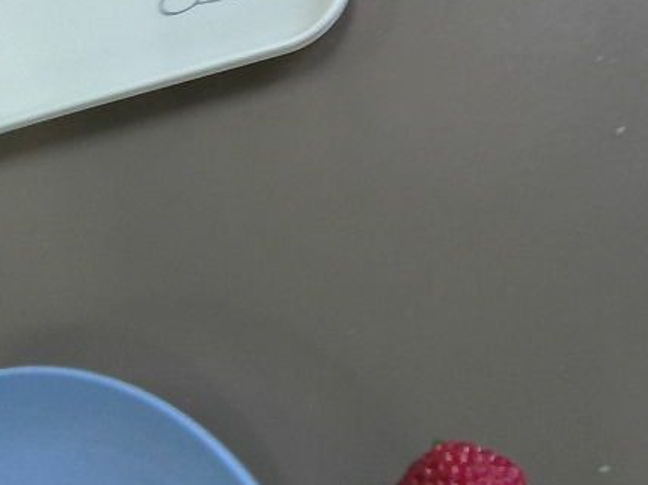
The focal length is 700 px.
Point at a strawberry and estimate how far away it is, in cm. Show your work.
Position in the image: (457, 478)
Opposite edges: (403, 476), (523, 476)
Apparent span = 523 − 403 = 120 px
Real span ≈ 2.6 cm
Distance from the camera = focal length × real span / apparent span = 700 × 2.6 / 120 = 15.2 cm
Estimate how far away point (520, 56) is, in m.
0.272
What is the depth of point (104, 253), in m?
0.287
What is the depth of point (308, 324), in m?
0.263
